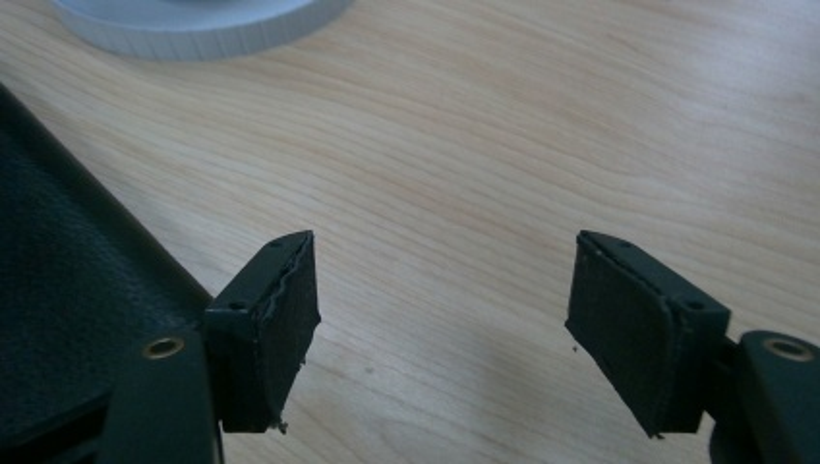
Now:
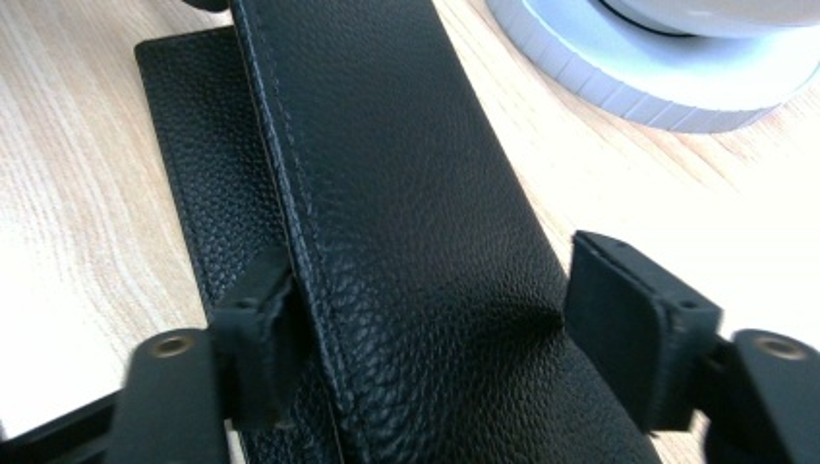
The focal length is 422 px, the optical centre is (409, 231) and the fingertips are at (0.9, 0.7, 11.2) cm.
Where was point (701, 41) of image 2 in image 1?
out of view
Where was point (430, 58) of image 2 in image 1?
out of view
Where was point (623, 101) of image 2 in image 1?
[188, 47]
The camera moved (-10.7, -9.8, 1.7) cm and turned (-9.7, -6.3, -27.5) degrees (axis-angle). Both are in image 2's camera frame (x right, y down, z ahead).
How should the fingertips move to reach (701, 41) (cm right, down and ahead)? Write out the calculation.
Match in image 1: out of view, so can't triangulate
Depth ≈ 17.1 cm
Right of the camera ≈ 12.0 cm
Down from the camera ≈ -7.8 cm
From the fingertips = (right, down, depth) - fingertips = (12.0, -7.8, 17.1) - (0.9, 0.7, 11.2) = (11.1, -8.5, 5.9) cm
Between the fingers? no
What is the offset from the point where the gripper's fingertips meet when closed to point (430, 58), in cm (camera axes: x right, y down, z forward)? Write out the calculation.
Match in image 1: out of view, so can't triangulate
Depth ≈ 11.3 cm
Right of the camera = (x - centre x) * depth / focal length = (430 - 409) * 11.3 / 422 = 0.6 cm
Down from the camera = (y - centre y) * depth / focal length = (58 - 231) * 11.3 / 422 = -4.6 cm
From the fingertips = (right, down, depth) - fingertips = (0.6, -4.6, 11.3) - (0.9, 0.7, 11.2) = (-0.3, -5.3, 0.1) cm
Between the fingers? no
